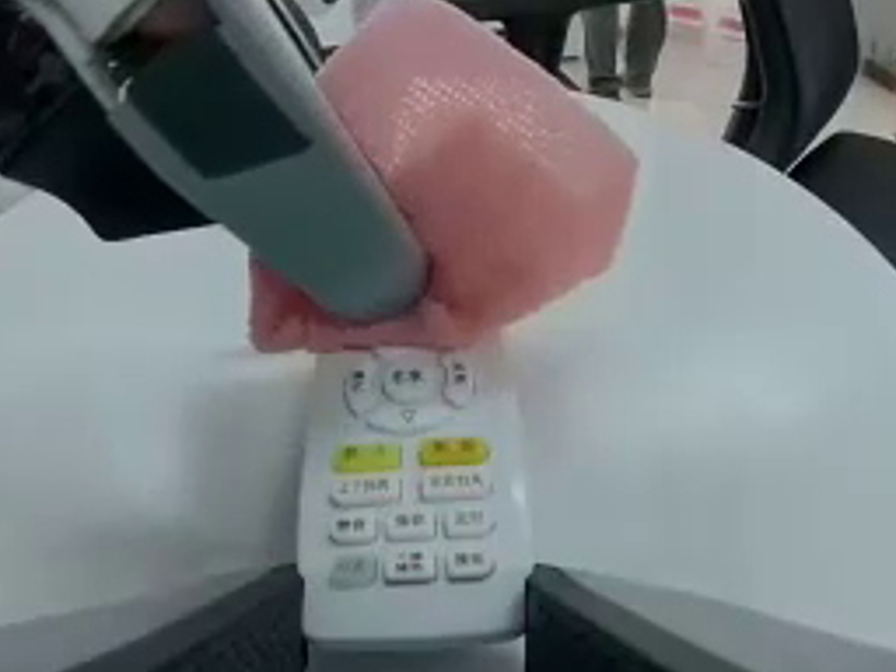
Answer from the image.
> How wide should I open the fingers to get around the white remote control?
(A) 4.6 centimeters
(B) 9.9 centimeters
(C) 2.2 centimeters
(A) 4.6 centimeters
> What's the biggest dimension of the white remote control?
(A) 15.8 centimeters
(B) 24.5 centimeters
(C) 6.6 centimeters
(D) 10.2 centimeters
(C) 6.6 centimeters
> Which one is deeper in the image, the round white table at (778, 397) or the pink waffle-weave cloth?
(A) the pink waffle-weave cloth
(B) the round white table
(B) the round white table
